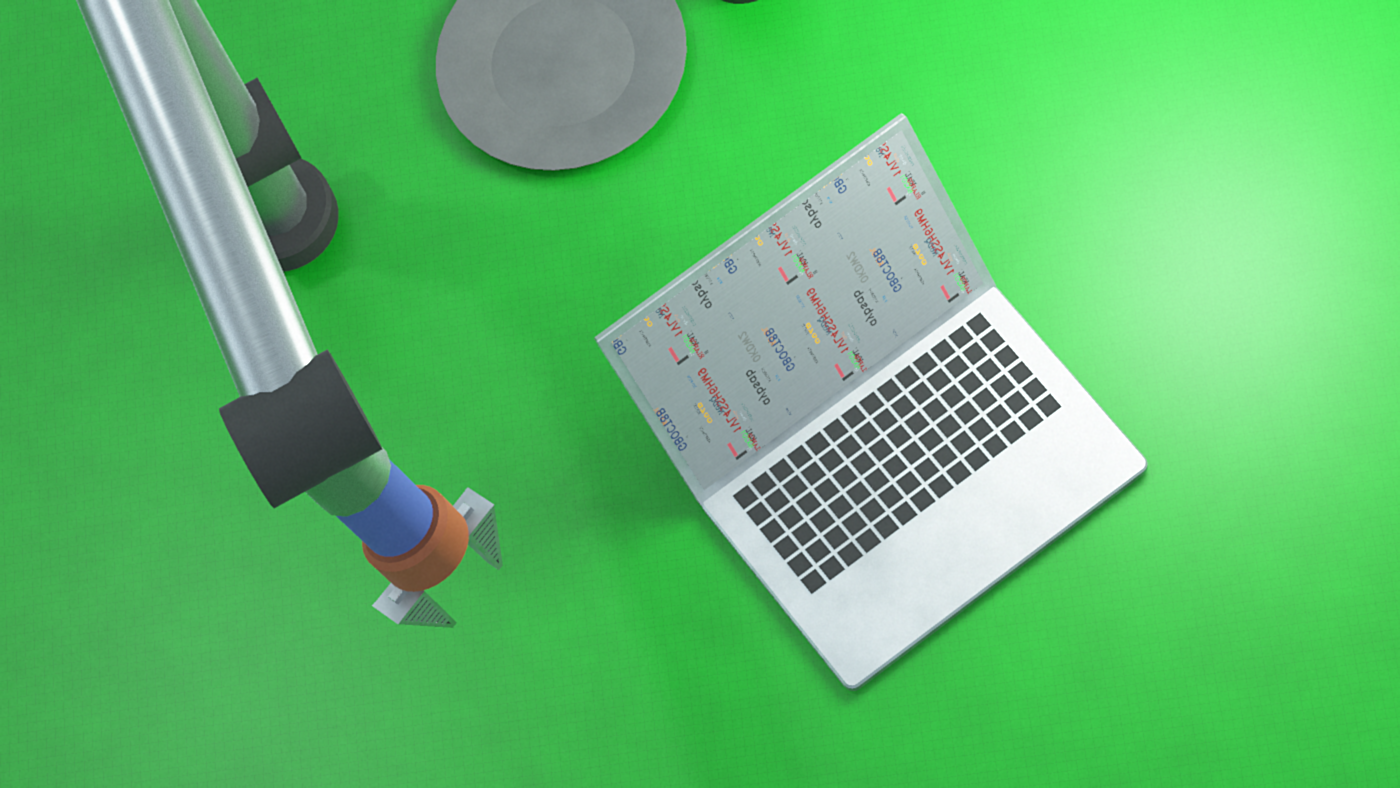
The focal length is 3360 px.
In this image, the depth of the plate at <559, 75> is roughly 10 feet.
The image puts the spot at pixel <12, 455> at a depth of 10 feet.
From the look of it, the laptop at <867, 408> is 9 feet from the camera.
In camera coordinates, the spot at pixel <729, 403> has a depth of 9 feet.
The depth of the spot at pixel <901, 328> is 9 feet.
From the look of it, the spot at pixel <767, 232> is 9 feet from the camera.
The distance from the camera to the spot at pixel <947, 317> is 9 feet.
